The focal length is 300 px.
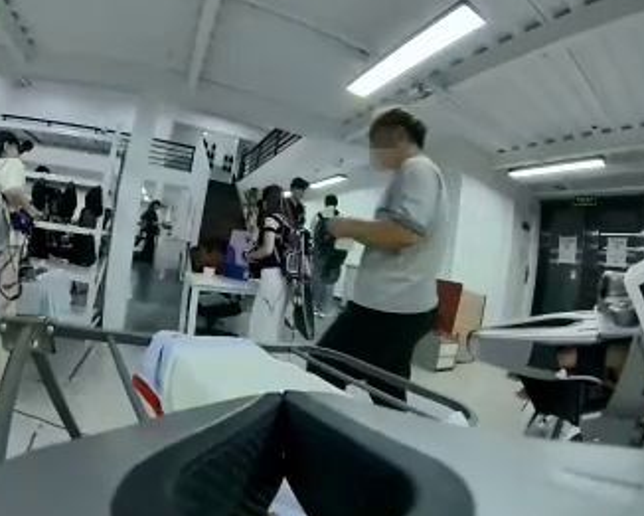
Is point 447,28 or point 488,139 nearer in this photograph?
point 447,28

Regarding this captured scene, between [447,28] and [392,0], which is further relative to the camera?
[392,0]

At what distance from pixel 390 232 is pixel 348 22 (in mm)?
1920

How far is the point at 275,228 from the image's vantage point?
2.218 meters

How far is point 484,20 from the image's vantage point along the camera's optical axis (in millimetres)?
1289

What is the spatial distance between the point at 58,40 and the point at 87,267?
2424 mm

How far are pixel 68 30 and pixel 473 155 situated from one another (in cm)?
497.1

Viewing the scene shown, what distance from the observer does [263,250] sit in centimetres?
220.3

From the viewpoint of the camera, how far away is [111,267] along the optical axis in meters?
2.597

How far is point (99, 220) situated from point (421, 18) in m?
3.032

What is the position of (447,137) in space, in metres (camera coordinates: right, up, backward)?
(1.715, 1.594, -3.746)

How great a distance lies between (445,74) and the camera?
7.701 ft

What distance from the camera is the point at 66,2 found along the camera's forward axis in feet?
4.659

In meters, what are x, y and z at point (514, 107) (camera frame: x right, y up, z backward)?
(2.080, 1.548, -2.726)

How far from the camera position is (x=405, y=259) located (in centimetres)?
110.3

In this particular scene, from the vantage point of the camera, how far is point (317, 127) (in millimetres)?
3626

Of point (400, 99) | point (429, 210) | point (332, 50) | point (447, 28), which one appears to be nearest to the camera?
point (429, 210)

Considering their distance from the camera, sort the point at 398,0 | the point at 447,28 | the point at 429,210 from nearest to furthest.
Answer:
the point at 429,210 < the point at 447,28 < the point at 398,0

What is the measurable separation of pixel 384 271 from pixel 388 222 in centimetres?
18.9

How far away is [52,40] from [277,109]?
2.670 m

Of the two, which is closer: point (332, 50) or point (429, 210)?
point (429, 210)

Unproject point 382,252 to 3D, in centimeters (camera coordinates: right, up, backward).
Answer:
(23.0, 2.2, -113.7)

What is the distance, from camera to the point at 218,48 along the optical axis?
231.7 centimetres
